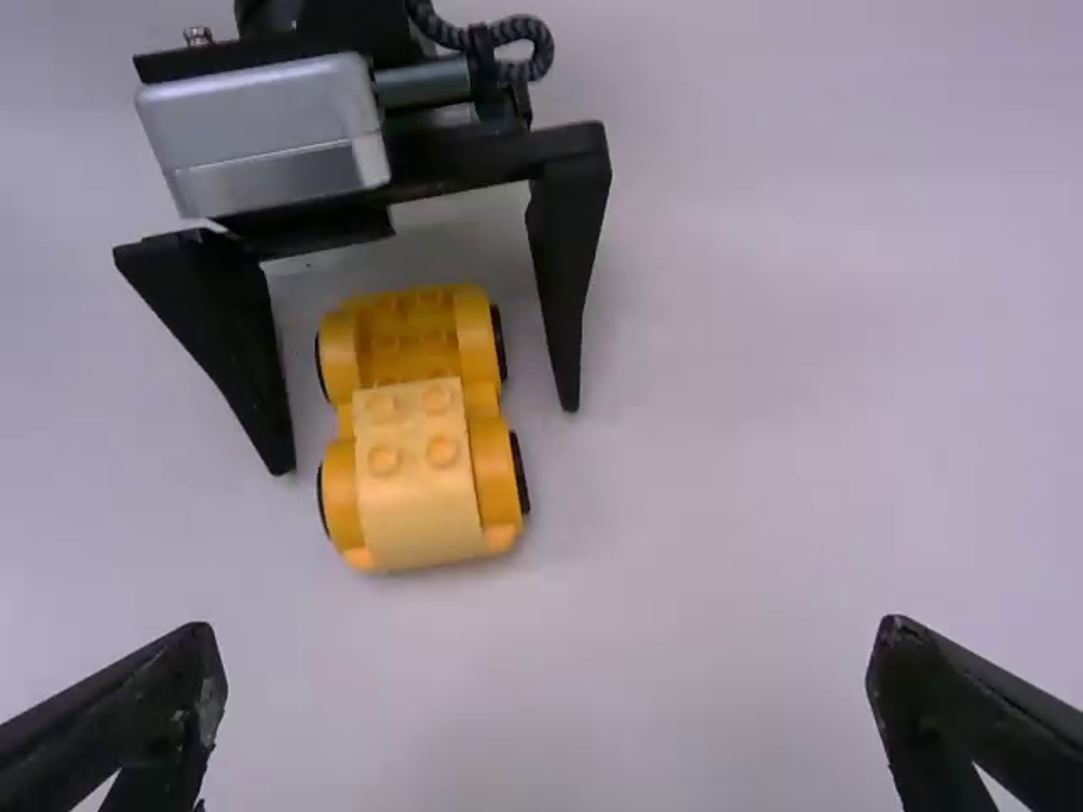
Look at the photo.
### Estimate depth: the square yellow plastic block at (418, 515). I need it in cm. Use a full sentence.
From the lens, the square yellow plastic block at (418, 515) is about 18.1 cm away.

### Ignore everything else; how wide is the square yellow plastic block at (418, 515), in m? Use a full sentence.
The square yellow plastic block at (418, 515) has a width of 0.031 m.

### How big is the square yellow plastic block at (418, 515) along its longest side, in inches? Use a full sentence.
The physical length of the square yellow plastic block at (418, 515) comes to roughly 2.0 in.

